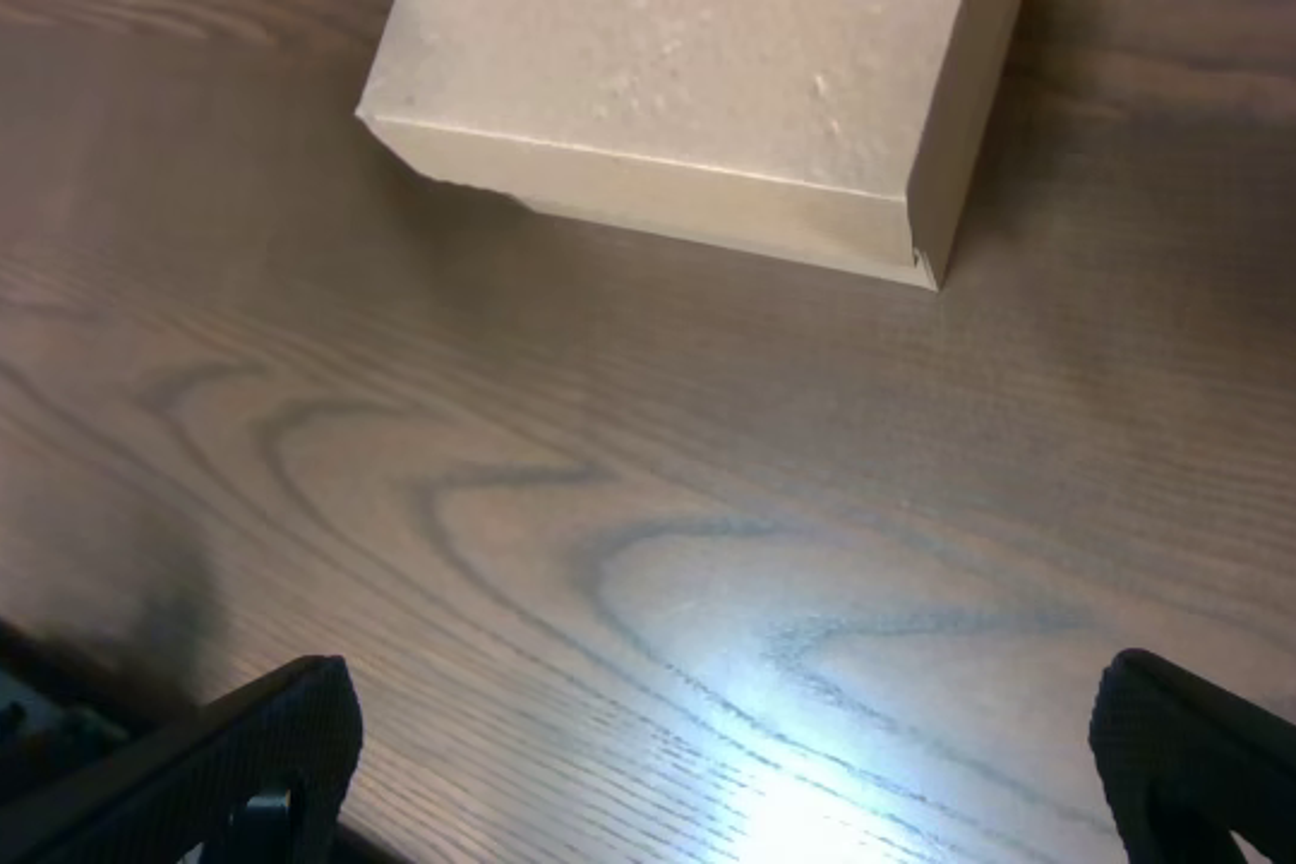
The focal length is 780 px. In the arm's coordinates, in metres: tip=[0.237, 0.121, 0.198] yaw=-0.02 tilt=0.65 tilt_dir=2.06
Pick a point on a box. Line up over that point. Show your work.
Box: pixel (745, 123)
Where the gripper would land: (920, 592)
Gap right in the image ≈ -0.032 m
Gap up in the image ≈ 0.135 m
Image right, in the arm's axes = (cos(yaw), sin(yaw)) = (cos(-0.02), sin(-0.02)) = (1.000, -0.020)
Image up, in the arm's axes = (-sin(yaw), cos(yaw)) = (0.020, 1.000)
Move = gap right × image right + gap up × image up = -0.032 × (1.000, -0.020) + 0.135 × (0.020, 1.000) = (-0.029, 0.136) m
Goal = tip + move = (0.237, 0.121) + (-0.029, 0.136) = (0.208, 0.257) m
Distance to move = √((-0.029)² + 0.136²) = 0.139 m
Lined up before the move (within 0.02 m)? 0.139 ≥ 0.02, so no
